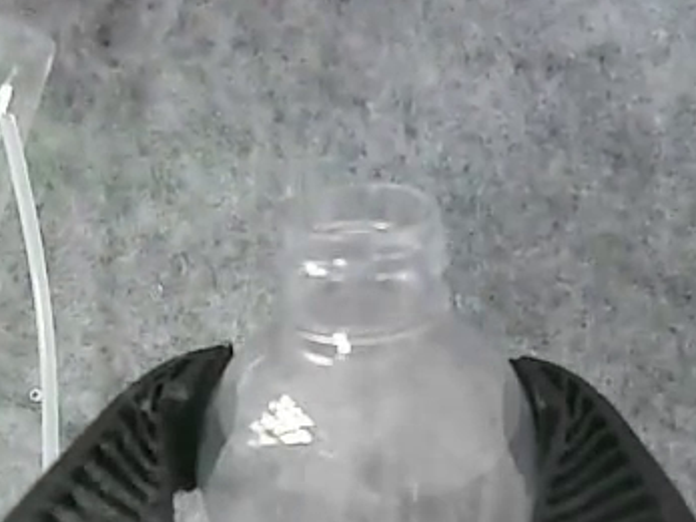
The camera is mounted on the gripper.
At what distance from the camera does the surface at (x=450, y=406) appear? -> 12.6 centimeters.
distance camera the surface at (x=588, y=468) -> 10.6 centimeters.
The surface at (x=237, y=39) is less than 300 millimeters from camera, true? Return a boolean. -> True
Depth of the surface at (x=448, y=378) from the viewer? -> 12.9 centimeters.
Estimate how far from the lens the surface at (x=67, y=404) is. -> 19.3 centimeters.
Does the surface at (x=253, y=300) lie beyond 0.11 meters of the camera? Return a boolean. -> True
